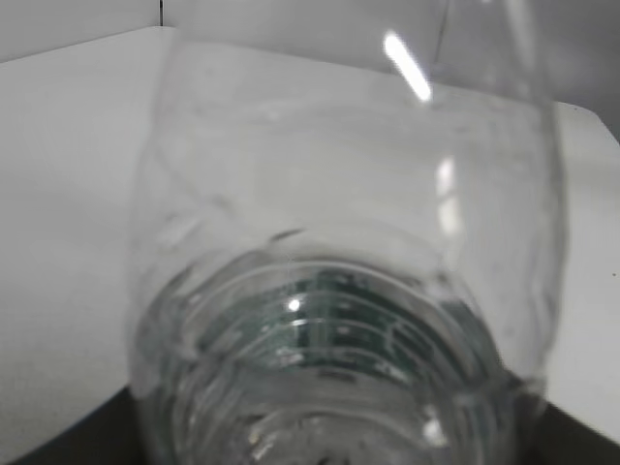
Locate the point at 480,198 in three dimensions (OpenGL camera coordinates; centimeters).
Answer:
(11.6, 1.3, -32.6)

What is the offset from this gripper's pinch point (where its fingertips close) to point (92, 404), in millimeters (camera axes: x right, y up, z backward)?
(-77, -28, -43)

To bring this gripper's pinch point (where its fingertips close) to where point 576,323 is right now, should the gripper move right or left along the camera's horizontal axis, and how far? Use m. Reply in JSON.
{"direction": "right", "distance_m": 0.124}

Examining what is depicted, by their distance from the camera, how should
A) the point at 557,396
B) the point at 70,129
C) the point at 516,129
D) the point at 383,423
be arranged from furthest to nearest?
the point at 516,129 > the point at 70,129 > the point at 557,396 > the point at 383,423

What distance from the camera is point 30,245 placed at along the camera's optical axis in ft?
0.759

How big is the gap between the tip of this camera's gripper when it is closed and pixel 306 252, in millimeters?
135

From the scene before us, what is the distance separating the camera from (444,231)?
0.285 m

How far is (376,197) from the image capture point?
12.30 inches

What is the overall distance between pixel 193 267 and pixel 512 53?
1.687ft

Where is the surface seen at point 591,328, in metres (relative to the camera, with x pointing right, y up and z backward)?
(0.132, -0.053, -0.227)

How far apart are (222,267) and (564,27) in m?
0.525

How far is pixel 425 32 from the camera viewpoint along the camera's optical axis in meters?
0.578

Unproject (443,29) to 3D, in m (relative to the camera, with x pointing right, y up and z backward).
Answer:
(0.160, 0.226, -0.579)

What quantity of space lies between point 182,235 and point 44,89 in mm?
251

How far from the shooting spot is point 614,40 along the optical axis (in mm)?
543

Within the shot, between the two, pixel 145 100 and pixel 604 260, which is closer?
pixel 604 260

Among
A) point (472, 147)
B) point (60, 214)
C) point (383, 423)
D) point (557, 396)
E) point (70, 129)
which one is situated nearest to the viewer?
point (383, 423)

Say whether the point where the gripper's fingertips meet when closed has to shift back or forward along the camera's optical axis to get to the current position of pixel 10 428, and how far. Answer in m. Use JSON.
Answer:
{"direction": "forward", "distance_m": 0.033}

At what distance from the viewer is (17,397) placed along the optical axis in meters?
0.162

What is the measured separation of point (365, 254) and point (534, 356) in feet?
0.302

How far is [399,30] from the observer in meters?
0.565

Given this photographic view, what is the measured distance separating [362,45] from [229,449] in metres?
0.531

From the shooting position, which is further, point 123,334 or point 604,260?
point 604,260

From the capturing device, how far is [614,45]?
0.545 meters

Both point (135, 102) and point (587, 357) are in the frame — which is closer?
point (587, 357)

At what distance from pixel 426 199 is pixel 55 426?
241 mm

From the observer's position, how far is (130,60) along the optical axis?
512mm
